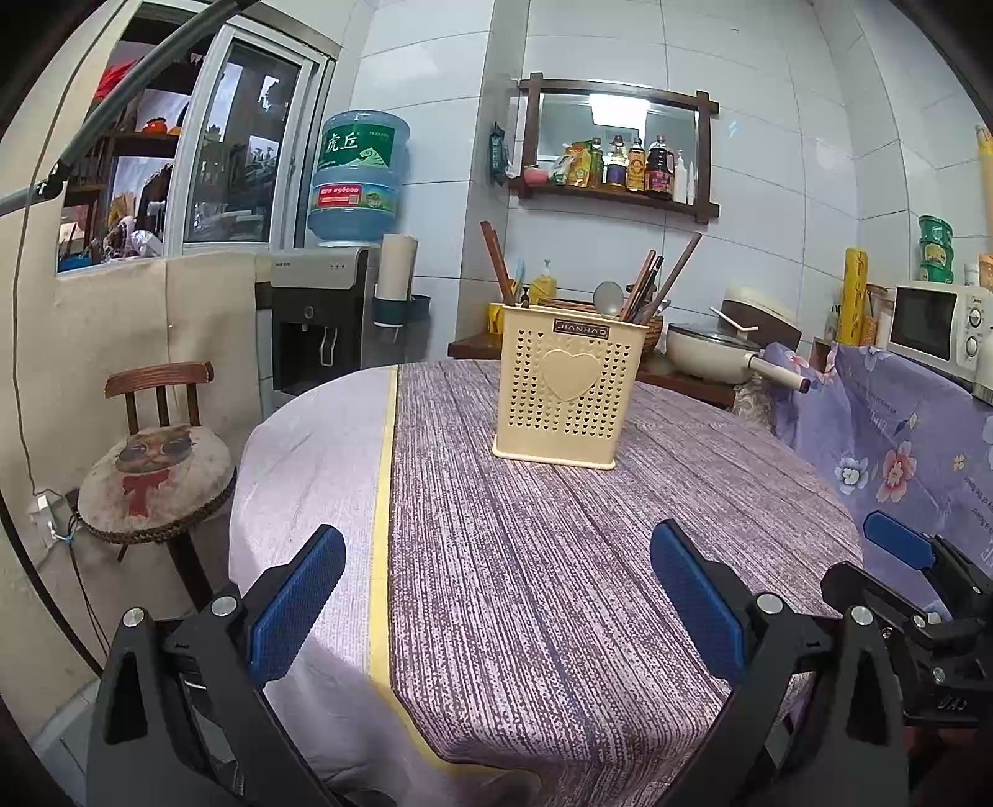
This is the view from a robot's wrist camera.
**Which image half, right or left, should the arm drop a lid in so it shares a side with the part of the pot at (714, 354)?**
right

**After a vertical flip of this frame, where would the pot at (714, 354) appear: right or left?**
right

